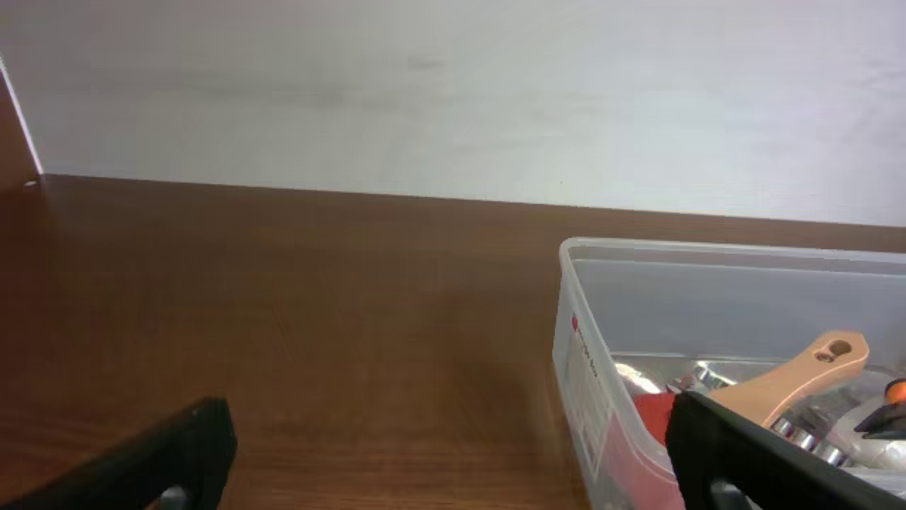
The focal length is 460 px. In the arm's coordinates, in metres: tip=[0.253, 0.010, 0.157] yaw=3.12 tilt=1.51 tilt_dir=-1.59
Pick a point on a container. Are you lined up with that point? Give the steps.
Container: pixel (684, 299)
Spot straight below the gripper: below the image
Gap right in the image ~ 0.182 m
Gap up in the image ~ 0.217 m
Image right, in the arm's axes = (cos(yaw), sin(yaw)) = (cos(3.12), sin(3.12)) = (-1.000, 0.022)
Image up, in the arm's axes = (-sin(yaw), cos(yaw)) = (-0.022, -1.000)
Move = gap right * image right + gap up * image up = 0.182 * (-1.000, 0.022) + 0.217 * (-0.022, -1.000) = (-0.187, -0.213) m
New position = tip + move = (0.253, 0.010) + (-0.187, -0.213) = (0.066, -0.203) m
Distance to move = sqrt((-0.187)**2 + (-0.213)**2) = 0.283 m
Lined up (within 0.02 m)? 0.283 >= 0.02, so no
